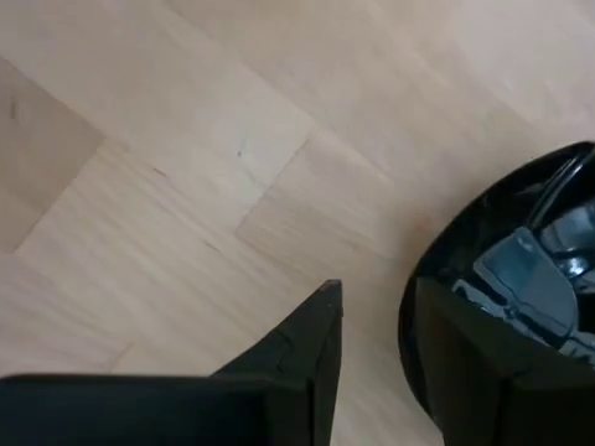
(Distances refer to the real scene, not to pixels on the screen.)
Straight-line distance, the spot at [217, 317] to the spot at [305, 252]: 36 mm.
The spot at [588, 99] is at a depth of 139 mm.
The spot at [45, 214] sits 136 mm from the camera.
